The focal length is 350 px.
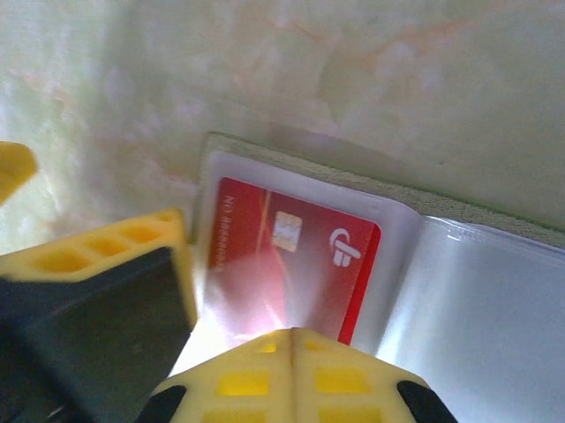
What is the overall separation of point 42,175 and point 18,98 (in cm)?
4.8

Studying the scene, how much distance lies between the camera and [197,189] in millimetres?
139

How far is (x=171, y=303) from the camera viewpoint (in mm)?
96

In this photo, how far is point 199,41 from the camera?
127mm

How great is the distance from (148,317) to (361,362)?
0.177 ft

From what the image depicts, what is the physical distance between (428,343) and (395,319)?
1.1 centimetres

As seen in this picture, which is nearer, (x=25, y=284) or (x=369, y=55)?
(x=25, y=284)

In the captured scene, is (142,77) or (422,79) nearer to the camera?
(422,79)

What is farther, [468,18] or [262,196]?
[262,196]

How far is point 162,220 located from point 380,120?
0.074m

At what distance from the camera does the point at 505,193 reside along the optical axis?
8.6 cm

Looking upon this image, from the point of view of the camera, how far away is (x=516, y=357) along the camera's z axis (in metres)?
0.090

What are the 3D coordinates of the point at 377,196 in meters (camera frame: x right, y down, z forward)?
(0.026, -0.004, 0.098)

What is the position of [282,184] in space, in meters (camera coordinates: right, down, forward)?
(-0.001, -0.009, 0.116)

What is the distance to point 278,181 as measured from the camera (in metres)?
0.117

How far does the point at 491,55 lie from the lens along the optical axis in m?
0.083

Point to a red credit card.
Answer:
[291, 264]

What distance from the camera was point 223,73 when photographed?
12.4 centimetres
